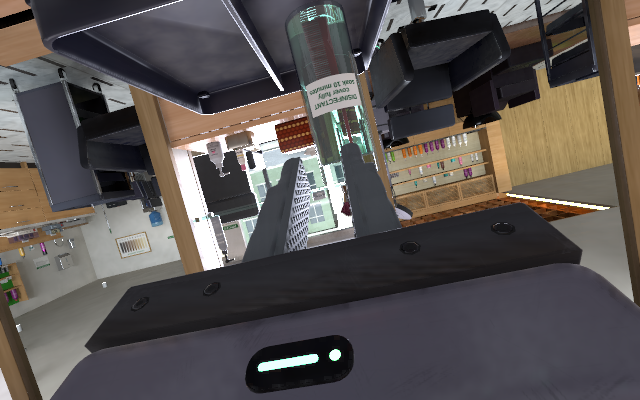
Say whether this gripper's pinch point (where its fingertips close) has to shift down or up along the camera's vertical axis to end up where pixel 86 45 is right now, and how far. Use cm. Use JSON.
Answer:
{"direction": "up", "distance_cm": 15.4}

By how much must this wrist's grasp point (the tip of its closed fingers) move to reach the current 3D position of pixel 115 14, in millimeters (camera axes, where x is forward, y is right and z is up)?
(74, -185, 145)

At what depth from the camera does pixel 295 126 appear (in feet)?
4.14

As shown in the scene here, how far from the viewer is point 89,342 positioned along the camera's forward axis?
6.9 cm

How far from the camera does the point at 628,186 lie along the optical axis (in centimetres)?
114.2

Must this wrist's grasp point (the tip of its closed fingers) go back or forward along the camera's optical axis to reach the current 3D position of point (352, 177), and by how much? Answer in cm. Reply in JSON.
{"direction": "back", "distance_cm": 5.0}

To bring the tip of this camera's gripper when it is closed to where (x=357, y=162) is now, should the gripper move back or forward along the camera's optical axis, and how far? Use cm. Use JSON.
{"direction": "back", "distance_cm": 3.8}

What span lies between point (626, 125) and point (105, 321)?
1.65 metres

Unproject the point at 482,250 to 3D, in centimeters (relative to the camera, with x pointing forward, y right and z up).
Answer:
(6.1, 3.4, -1.1)

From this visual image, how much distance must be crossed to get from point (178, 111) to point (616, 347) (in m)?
1.39

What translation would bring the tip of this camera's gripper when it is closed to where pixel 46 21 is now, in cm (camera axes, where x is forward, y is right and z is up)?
(7.7, -25.0, 14.1)

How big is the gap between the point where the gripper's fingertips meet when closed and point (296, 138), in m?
1.12

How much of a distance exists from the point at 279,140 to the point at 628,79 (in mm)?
1375

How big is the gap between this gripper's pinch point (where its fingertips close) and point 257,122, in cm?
109.8

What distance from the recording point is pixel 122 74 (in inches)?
14.88

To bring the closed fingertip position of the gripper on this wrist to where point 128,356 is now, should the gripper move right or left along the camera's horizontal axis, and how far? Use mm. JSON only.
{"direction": "left", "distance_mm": 43}

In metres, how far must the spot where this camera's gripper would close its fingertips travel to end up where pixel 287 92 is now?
0.48

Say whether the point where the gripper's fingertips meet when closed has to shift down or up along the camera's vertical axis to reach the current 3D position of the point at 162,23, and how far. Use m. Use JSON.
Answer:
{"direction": "up", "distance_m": 0.195}

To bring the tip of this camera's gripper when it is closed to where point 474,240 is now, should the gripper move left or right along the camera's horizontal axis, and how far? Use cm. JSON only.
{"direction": "right", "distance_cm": 3.1}

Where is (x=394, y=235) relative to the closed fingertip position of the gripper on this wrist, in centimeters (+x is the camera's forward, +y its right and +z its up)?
(-11.2, 1.6, -2.9)
